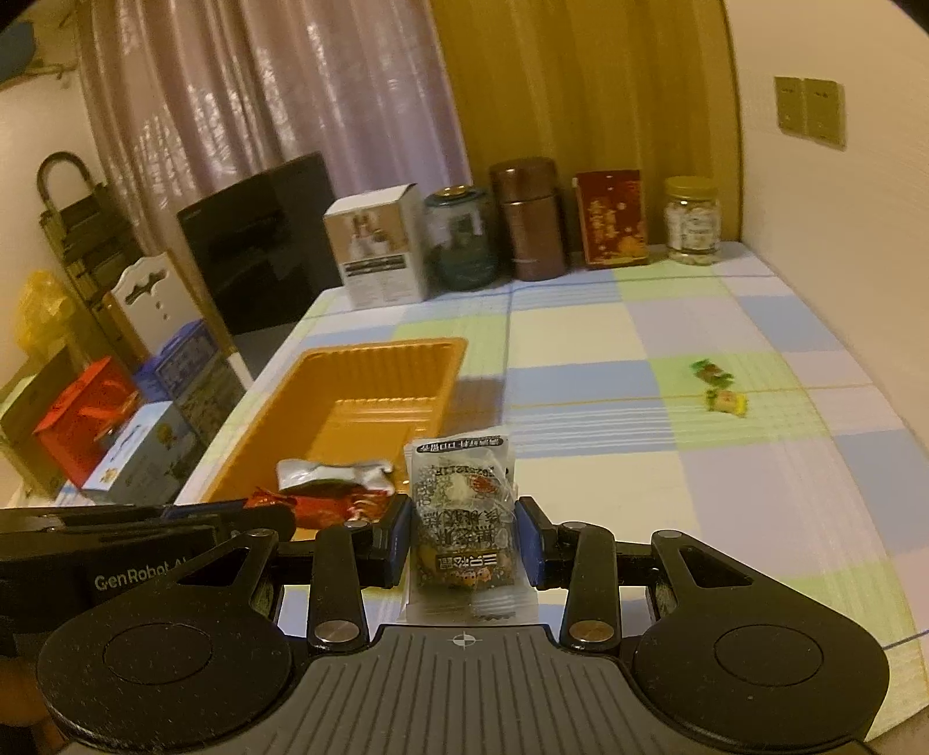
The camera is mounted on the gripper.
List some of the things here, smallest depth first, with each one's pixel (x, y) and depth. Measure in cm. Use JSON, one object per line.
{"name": "red candy packet", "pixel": [359, 503], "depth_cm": 37.5}
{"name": "yellow wrapped candy", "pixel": [722, 401], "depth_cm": 38.3}
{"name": "orange plastic tray", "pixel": [338, 405], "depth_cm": 53.3}
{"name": "jar with yellow lid", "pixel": [692, 215], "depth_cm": 58.3}
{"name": "red gift box", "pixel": [609, 202], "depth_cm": 60.2}
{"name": "brown metal canister", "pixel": [525, 190], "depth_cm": 61.0}
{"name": "white cardboard box", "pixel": [378, 243], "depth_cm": 65.5}
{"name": "jar with yellow lid", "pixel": [465, 255], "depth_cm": 67.7}
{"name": "white cardboard box", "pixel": [156, 452], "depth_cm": 75.1}
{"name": "black monitor", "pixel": [259, 245], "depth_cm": 88.0}

